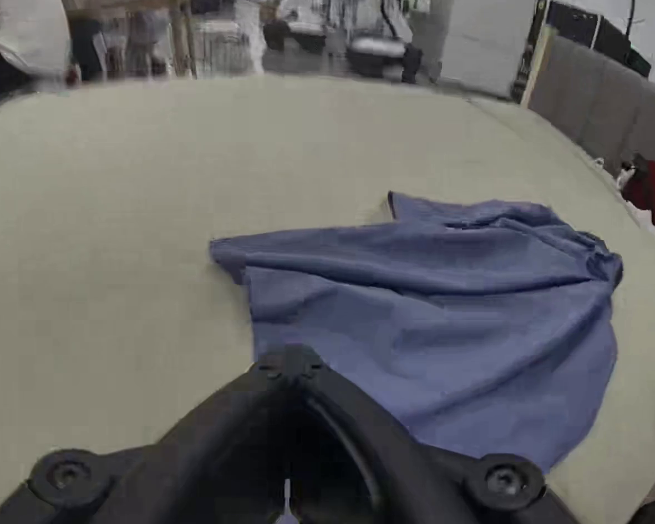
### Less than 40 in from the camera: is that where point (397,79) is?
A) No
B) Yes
A

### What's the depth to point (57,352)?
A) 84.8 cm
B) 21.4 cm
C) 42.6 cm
B

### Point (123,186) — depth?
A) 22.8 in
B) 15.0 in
B

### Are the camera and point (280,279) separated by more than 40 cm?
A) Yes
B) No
B

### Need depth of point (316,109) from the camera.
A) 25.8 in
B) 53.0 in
A

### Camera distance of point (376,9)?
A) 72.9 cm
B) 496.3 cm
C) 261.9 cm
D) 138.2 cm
C

